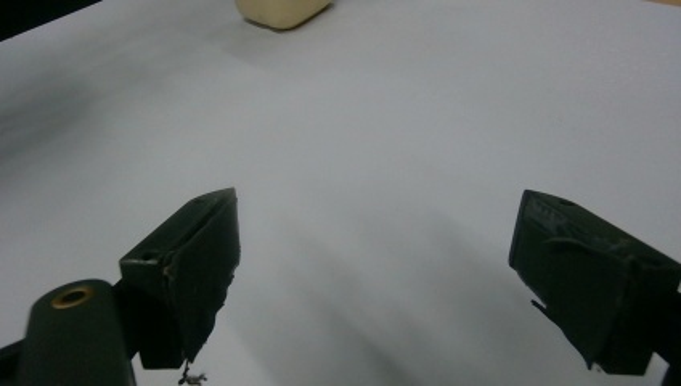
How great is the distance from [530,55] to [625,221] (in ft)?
0.485

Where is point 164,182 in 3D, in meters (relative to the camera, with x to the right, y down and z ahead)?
(-0.116, -0.007, 0.230)

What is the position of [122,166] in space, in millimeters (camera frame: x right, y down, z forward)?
(-154, -19, 246)

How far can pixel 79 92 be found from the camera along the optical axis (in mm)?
319

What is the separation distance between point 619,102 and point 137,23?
469mm

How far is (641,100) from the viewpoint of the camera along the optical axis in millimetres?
216

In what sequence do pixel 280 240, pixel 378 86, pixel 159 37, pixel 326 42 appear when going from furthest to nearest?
1. pixel 159 37
2. pixel 326 42
3. pixel 378 86
4. pixel 280 240

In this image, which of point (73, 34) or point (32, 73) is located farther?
point (73, 34)

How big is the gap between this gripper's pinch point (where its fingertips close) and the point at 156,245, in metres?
0.063

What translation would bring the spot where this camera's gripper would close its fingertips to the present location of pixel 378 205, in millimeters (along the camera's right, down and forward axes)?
(12, 0, 82)

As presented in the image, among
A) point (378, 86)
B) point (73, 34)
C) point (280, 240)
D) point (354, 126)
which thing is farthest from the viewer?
point (73, 34)

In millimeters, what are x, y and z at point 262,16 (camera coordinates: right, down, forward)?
(-73, -166, 329)

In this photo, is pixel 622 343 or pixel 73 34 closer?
pixel 622 343

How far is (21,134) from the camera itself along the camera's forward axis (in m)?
0.290

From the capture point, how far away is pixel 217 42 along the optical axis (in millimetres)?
342

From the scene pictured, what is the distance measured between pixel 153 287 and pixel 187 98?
259mm

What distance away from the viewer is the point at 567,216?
76mm

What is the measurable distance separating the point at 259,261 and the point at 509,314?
0.121 metres

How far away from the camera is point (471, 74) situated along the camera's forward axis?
255 mm

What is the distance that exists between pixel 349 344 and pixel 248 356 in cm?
4.5

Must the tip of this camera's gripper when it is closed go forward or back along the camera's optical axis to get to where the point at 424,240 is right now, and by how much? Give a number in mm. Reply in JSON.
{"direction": "forward", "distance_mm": 65}

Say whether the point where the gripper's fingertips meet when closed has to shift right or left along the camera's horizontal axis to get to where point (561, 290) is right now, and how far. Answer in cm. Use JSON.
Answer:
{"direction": "right", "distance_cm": 4.0}

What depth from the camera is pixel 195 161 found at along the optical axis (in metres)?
0.239

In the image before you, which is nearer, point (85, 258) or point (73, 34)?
point (85, 258)

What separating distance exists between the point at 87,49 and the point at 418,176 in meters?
0.390

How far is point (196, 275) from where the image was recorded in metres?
0.073

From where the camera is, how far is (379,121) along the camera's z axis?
0.238 metres
